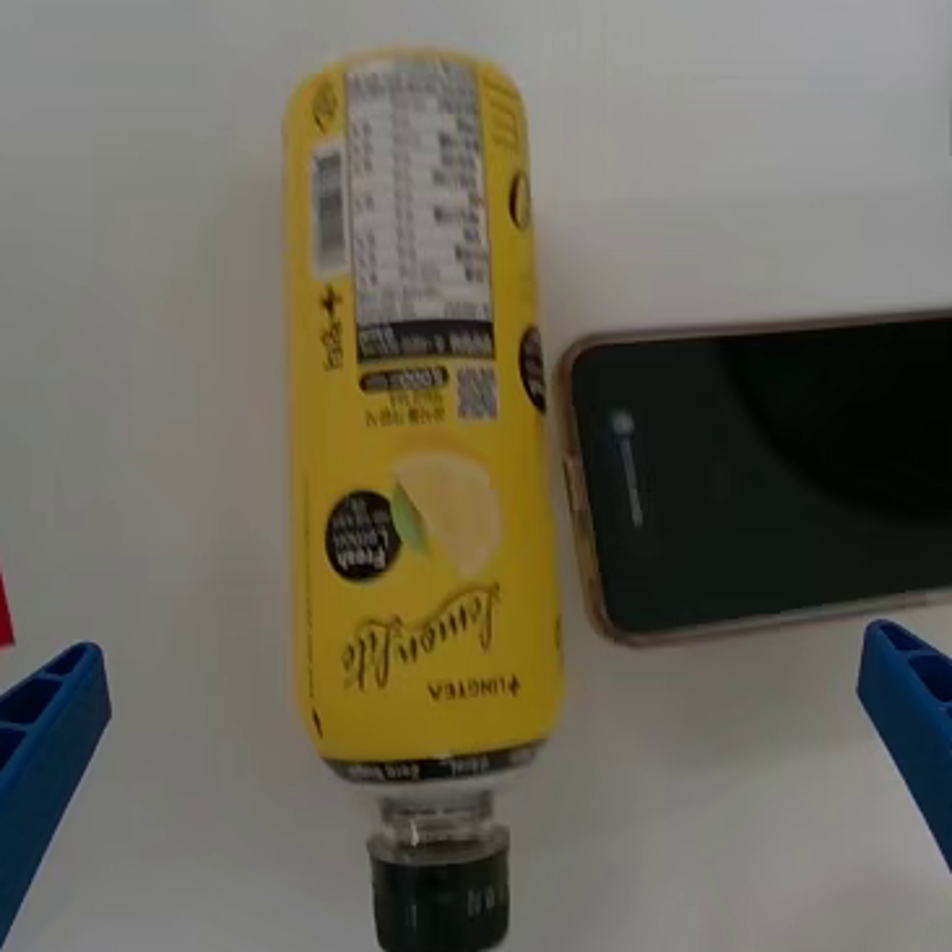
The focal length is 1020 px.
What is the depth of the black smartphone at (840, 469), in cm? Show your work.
Real span ≈ 7.8 cm
Edge pixels: (820, 320), (860, 611)
Span in the image = sqrt((860 - 820)^2 + (611 - 320)^2) = 294 px
Depth = focal length * real span / span in the image = 1020 * 7.8 / 294 = 27.1 cm
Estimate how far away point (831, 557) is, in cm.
26.4
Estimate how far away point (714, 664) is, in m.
0.290
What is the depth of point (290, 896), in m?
0.254
